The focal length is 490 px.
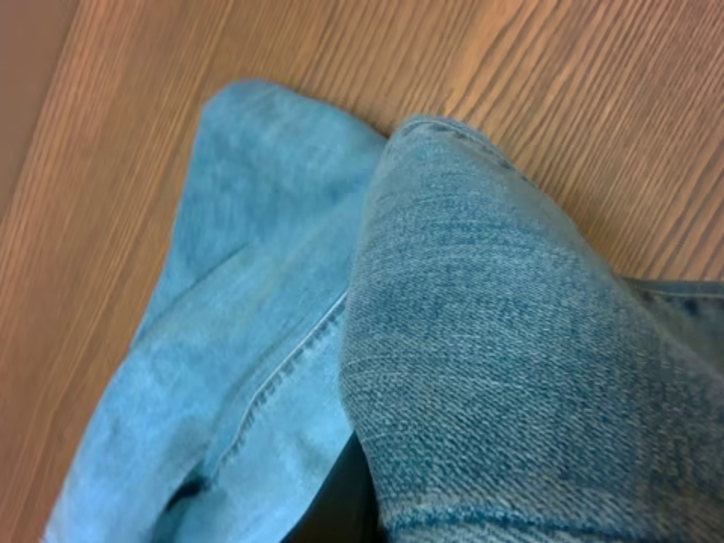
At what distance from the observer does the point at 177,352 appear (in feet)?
1.255

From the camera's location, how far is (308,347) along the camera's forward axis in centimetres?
34.0

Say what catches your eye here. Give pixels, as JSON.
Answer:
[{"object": "jeans", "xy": [518, 332]}]

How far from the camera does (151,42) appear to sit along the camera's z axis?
437mm

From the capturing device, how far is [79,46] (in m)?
0.472

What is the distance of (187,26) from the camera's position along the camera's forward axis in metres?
0.422

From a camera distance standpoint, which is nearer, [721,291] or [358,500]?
[358,500]

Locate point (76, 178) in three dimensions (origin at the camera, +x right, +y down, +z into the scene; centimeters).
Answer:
(-26.7, -8.7, 47.2)

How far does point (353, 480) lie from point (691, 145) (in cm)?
30.3

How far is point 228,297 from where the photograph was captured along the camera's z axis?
0.365 metres

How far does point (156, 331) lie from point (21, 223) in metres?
0.218

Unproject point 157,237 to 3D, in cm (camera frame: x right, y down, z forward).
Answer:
(-17.6, -2.9, 43.3)

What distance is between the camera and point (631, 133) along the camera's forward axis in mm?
288

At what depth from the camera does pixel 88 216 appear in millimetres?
466

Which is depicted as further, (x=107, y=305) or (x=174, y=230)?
(x=107, y=305)

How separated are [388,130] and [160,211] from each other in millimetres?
214

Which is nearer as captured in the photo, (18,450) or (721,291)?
(721,291)

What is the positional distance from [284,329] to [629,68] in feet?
0.916
